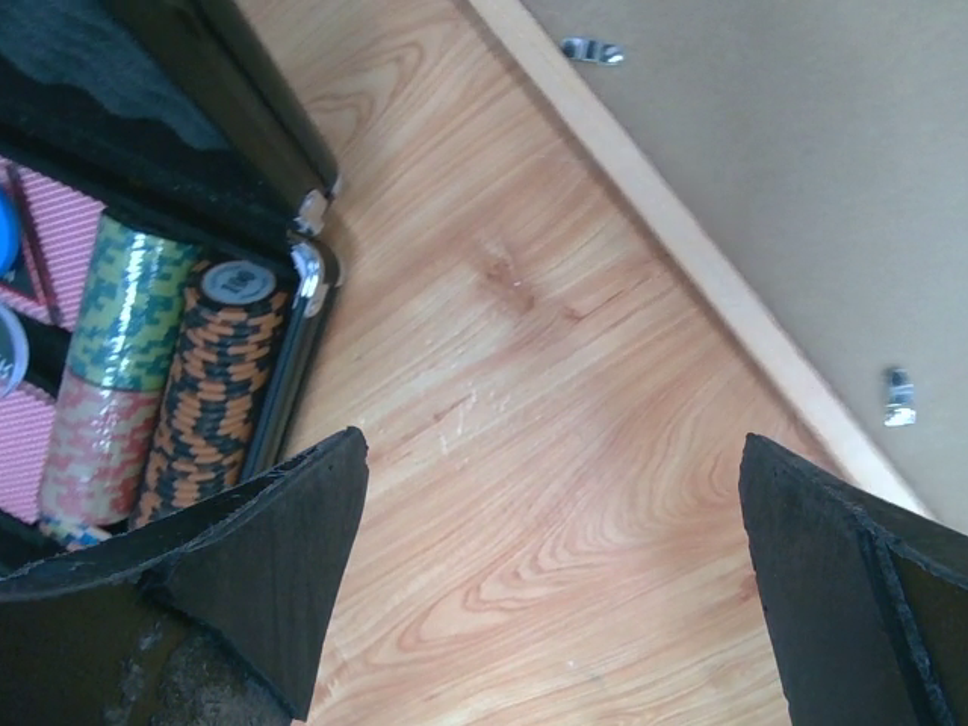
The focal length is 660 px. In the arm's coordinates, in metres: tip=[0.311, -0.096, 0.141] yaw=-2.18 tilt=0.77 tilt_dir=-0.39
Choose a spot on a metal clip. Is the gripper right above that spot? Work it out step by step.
Metal clip: pixel (583, 49)
Going straight down, the gripper lands at: (612, 367)
Error right in the picture ≈ -0.015 m
Error up in the picture ≈ 0.126 m
Picture right, in the arm's axes = (cos(yaw), sin(yaw)) = (cos(-2.18), sin(-2.18)) = (-0.572, -0.820)
Picture up, in the arm's axes = (-sin(yaw), cos(yaw)) = (0.820, -0.572)
Move = error right × picture right + error up × picture up = -0.015 × (-0.572, -0.820) + 0.126 × (0.820, -0.572) = (0.112, -0.060) m
New position = tip + move = (0.311, -0.096) + (0.112, -0.060) = (0.423, -0.156) m
Length of the move = √(0.112² + (-0.060)²) = 0.127 m
Lined up (within 0.02 m)? 0.127 ≥ 0.02, so no
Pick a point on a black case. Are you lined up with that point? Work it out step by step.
Black case: pixel (127, 94)
Going straight down, the gripper lands at: (612, 367)
Error right in the picture ≈ -0.165 m
Error up in the picture ≈ 0.099 m
Picture right, in the arm's axes = (cos(yaw), sin(yaw)) = (cos(-2.18), sin(-2.18)) = (-0.572, -0.820)
Picture up, in the arm's axes = (-sin(yaw), cos(yaw)) = (0.820, -0.572)
Move = error right × picture right + error up × picture up = -0.165 × (-0.572, -0.820) + 0.099 × (0.820, -0.572) = (0.176, 0.079) m
New position = tip + move = (0.311, -0.096) + (0.176, 0.079) = (0.487, -0.017) m
Length of the move = √(0.176² + 0.079²) = 0.193 m
Lined up (within 0.02 m)? 0.193 ≥ 0.02, so no
